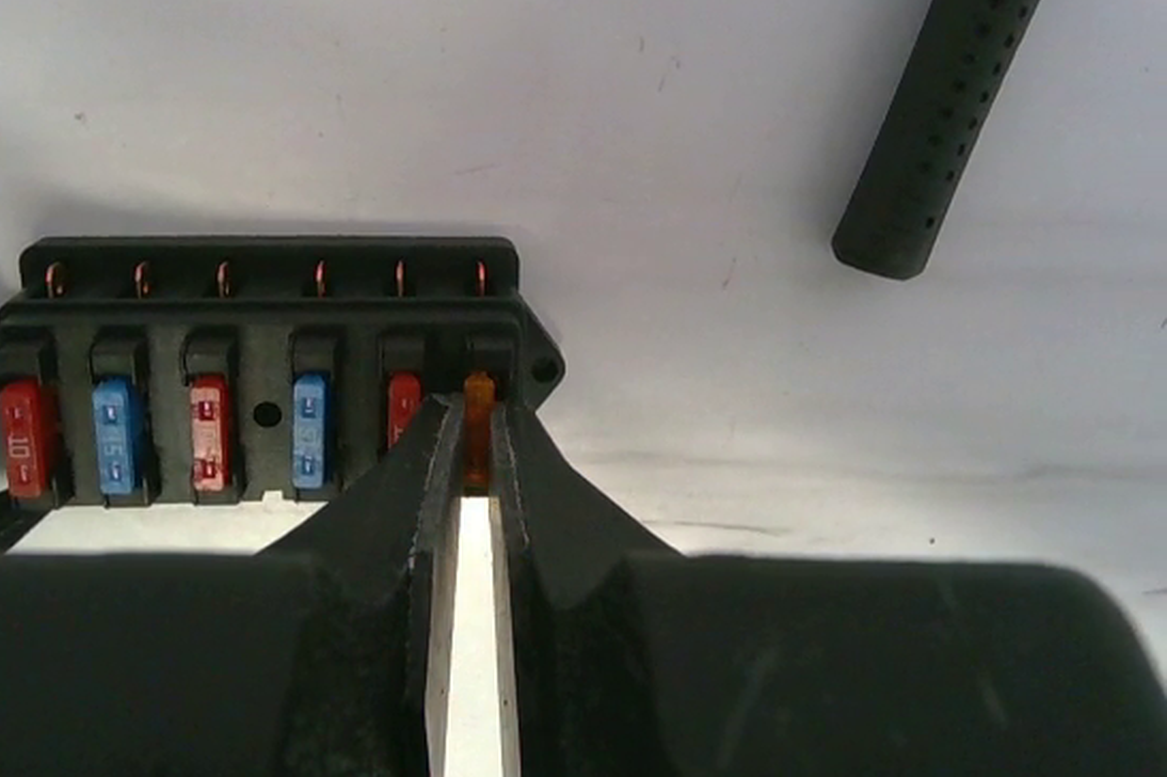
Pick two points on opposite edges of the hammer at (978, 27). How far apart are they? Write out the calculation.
Real size ≈ 1.9 cm
Edges: (930, 6), (1018, 44)
Apparent size = √((1018 − 930)² + (44 − 6)²) = 96 px
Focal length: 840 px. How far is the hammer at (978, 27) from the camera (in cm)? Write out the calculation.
Distance = focal length × real size / apparent size = 840 × 1.9 / 96 = 16.6 cm
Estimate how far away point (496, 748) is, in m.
0.214
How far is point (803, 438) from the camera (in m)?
0.194
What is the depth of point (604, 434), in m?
0.189
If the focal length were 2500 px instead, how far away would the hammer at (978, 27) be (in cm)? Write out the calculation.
Distance = focal length × real size / apparent size = 2500 × 1.9 / 96 = 49.5 cm
